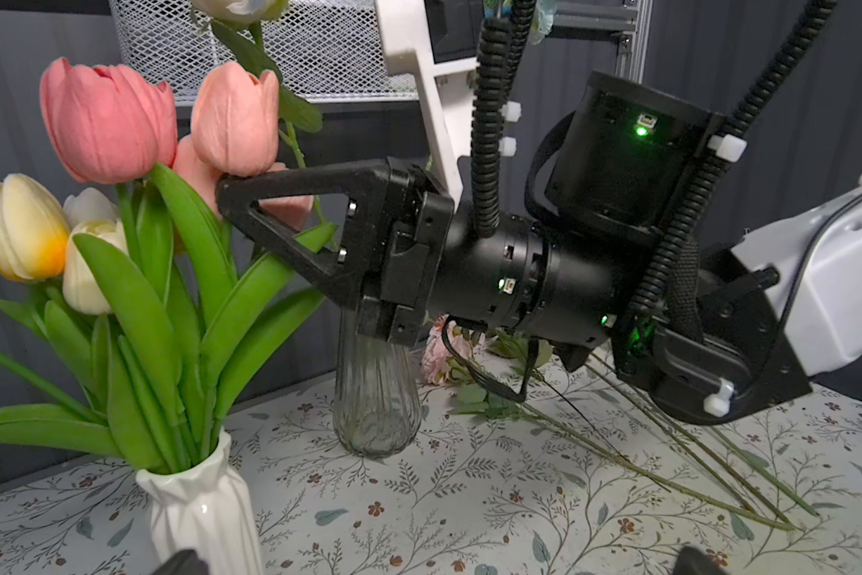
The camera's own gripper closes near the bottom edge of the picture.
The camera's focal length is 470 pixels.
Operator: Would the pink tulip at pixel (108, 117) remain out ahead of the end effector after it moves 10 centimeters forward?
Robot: yes
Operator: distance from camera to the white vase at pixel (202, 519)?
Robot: 27.5 centimeters
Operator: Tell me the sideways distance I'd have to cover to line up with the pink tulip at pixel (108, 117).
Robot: left 13.4 centimeters
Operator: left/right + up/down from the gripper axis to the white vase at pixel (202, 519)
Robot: left 13.5 centimeters and down 14.1 centimeters
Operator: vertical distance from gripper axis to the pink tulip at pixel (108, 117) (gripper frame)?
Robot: up 6.4 centimeters
